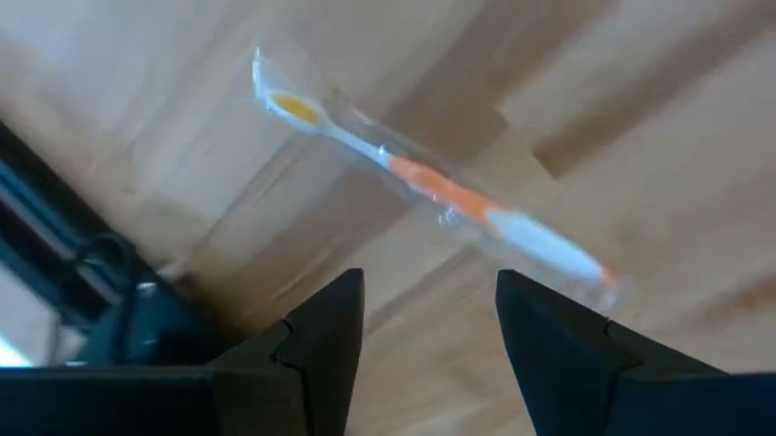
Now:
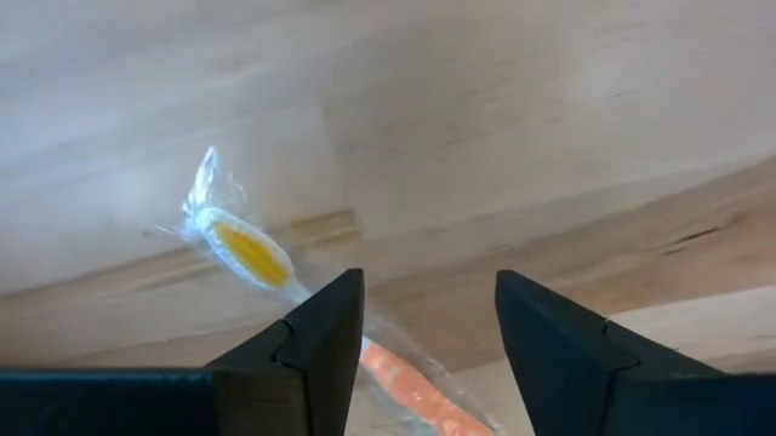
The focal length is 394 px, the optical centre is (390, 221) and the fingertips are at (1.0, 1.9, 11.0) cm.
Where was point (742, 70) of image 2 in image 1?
out of view
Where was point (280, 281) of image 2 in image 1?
[314, 119]
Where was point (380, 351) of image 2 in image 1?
[400, 161]
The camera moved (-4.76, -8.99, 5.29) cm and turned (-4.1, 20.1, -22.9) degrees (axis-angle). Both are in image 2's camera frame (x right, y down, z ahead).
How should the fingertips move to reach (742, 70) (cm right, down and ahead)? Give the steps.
In image 1: out of view, so can't triangulate
Depth by eye ≈ 9.6 cm
Right of the camera = (x − centre x) × depth ÷ focal length = (742 − 390) × 9.6 ÷ 394 = 8.6 cm
Down from the camera = (y − centre y) × depth ÷ focal length = (70 − 221) × 9.6 ÷ 394 = -3.7 cm
Offset = (right, down, depth) − fingertips = (8.6, -3.7, 9.6) − (1.0, 1.9, 11.0) = (7.6, -5.6, -1.4) cm
Would closing now pinch that exact spot? no
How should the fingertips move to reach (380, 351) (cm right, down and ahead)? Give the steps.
In image 1: (400, 161)
Lens distortion: small
Without the rotation = (400, 161) rotated by (4.1, -20.1, 22.9) degrees = (291, 110)
Disparity in y = 110 − 351 = -241 px
Pixels from centre = 110 − 221 = -111 px
Depth = (focal length × move down − pixels from centre × move ahead) ÷ disparity = (394 × (-8.99) − (-111) × 5.29) ÷ (-241) = (-3542.06 − (-587.19)) ÷ (-241) = -2954.87 ÷ (-241) = 12.3 cm
Right of the camera = (x − centre x) × depth ÷ focal length = (380 − 390) × 12.3 ÷ 394 = -0.3 cm
Down from the camera = (y − centre y) × depth ÷ focal length = (351 − 221) × 12.3 ÷ 394 = 4.1 cm
Offset = (right, down, depth) − fingertips = (-0.3, 4.1, 12.3) − (1.0, 1.9, 11.0) = (-1.3, 2.2, 1.3) cm
Would closing now pinch that exact spot? no
